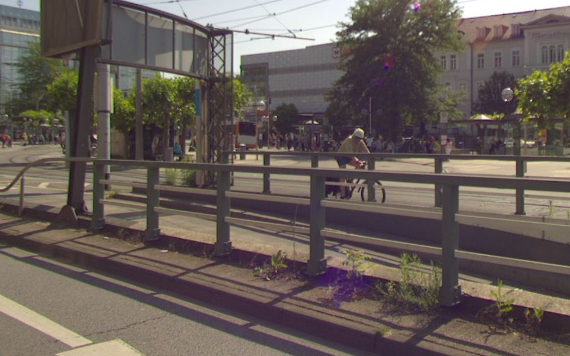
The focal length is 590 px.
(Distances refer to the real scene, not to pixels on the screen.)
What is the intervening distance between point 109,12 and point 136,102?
25565 millimetres

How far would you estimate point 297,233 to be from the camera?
1205cm

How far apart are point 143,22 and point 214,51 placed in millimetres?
3104

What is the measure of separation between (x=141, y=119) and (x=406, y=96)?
24184mm

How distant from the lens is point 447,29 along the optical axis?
50.0 m

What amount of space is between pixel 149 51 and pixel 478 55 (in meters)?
70.4

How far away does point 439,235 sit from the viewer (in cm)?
960

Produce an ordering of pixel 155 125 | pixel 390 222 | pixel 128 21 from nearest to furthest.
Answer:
pixel 390 222 → pixel 128 21 → pixel 155 125

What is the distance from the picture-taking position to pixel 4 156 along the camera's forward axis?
7055 centimetres

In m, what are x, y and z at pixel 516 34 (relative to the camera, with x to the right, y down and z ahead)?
(29.90, -17.88, 72.30)

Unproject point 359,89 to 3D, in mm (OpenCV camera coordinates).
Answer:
(6632, -7502, 50891)

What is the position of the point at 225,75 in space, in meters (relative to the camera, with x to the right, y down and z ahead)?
(-1.44, -2.46, 14.65)

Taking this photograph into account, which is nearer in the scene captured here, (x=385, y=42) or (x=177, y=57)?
(x=177, y=57)

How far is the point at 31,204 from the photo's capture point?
709 inches

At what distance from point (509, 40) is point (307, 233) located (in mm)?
69697

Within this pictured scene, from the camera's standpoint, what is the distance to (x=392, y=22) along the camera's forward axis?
1933 inches

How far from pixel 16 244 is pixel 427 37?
4197 cm

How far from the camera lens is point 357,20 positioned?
52315 millimetres

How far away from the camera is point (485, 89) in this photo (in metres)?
75.1

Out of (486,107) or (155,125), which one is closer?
(155,125)

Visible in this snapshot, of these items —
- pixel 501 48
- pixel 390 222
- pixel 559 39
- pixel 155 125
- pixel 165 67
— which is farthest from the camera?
pixel 501 48

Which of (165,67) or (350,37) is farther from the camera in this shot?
(350,37)

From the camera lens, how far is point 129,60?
11882mm
